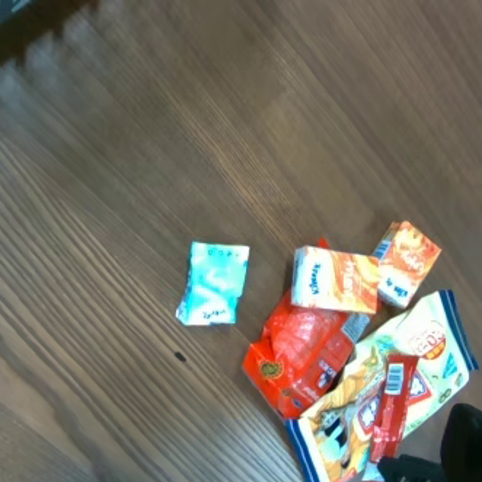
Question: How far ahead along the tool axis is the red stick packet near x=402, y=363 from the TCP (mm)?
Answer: 310

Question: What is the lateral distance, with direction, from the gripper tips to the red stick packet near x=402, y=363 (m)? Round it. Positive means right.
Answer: 0.20

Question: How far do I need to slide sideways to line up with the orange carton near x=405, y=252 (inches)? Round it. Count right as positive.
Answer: 8

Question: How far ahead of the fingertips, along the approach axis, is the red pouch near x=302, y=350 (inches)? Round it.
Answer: 11

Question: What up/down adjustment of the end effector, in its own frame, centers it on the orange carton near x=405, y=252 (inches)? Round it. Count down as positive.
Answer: 5

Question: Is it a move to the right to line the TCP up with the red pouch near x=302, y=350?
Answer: yes

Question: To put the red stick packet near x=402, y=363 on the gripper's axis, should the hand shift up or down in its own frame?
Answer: down

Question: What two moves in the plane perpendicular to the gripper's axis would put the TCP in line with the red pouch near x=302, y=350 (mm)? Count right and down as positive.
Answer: [86, 188]

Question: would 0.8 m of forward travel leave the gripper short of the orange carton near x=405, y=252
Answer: no

